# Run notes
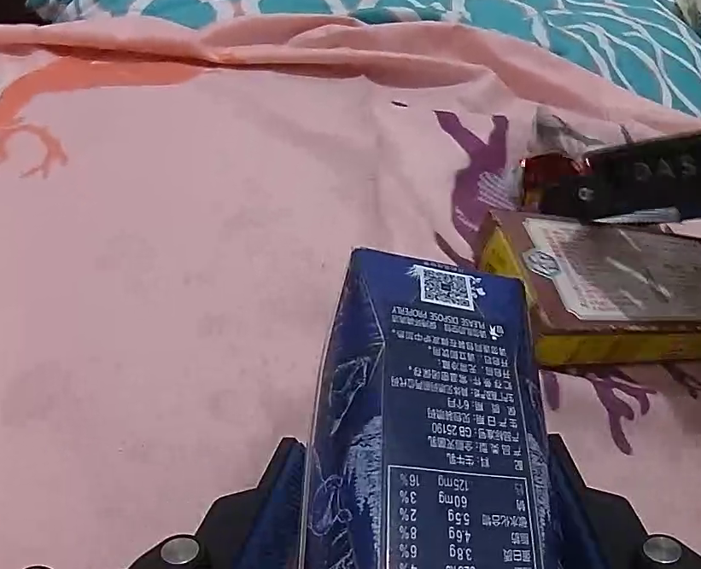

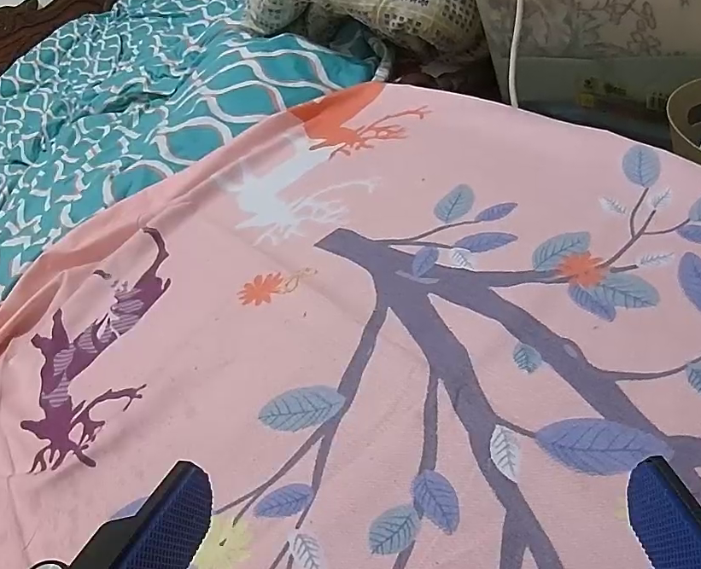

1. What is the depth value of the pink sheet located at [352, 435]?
About 0.237 metres.
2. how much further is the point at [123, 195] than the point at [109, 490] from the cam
About 0.325 metres.
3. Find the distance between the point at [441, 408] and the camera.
About 0.232 metres.
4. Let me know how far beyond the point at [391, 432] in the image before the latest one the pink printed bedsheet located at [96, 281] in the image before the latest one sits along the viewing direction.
About 0.075 metres.
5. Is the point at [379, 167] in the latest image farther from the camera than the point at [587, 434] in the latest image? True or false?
True.
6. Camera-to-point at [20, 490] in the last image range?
About 0.280 metres.
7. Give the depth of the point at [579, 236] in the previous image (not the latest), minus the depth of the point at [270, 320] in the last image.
-0.135 metres.
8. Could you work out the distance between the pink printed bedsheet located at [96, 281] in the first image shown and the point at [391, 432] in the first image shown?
About 0.124 metres.
